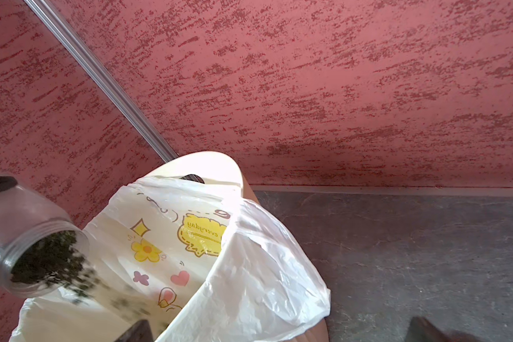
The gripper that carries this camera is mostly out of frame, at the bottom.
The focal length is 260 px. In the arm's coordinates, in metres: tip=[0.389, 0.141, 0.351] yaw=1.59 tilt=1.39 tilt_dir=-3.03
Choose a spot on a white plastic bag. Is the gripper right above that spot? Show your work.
White plastic bag: pixel (258, 281)
Spot straight below the gripper: below the picture
Gap right in the picture ~ -0.047 m
Gap up in the picture ~ 0.070 m
Picture right, in the arm's axes = (cos(yaw), sin(yaw)) = (cos(1.59), sin(1.59)) = (-0.019, 1.000)
Picture up, in the arm's axes = (-sin(yaw), cos(yaw)) = (-1.000, -0.019)
Move = gap right * picture right + gap up * picture up = -0.047 * (-0.019, 1.000) + 0.070 * (-1.000, -0.019) = (-0.069, -0.048) m
New position = tip + move = (0.389, 0.141) + (-0.069, -0.048) = (0.320, 0.093) m
Distance to move = sqrt((-0.069)**2 + (-0.048)**2) = 0.084 m
Lined up (within 0.02 m)? 0.084 >= 0.02, so no
